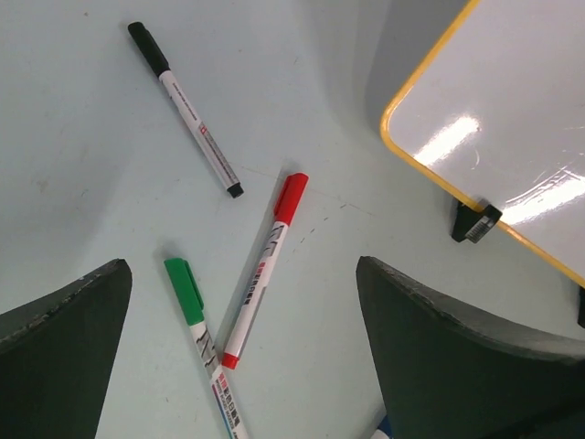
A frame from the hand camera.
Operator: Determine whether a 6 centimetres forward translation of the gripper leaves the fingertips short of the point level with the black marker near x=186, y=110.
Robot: yep
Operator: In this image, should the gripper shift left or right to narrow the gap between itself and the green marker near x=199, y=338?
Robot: left
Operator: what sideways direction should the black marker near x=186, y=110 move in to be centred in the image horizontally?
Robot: right
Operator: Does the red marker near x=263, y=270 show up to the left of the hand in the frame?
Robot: nope
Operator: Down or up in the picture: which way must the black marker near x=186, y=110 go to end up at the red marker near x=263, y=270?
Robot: down
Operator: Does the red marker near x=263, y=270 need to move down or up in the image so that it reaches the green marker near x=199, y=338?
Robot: down
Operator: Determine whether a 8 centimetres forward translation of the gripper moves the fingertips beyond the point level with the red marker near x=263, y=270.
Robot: yep
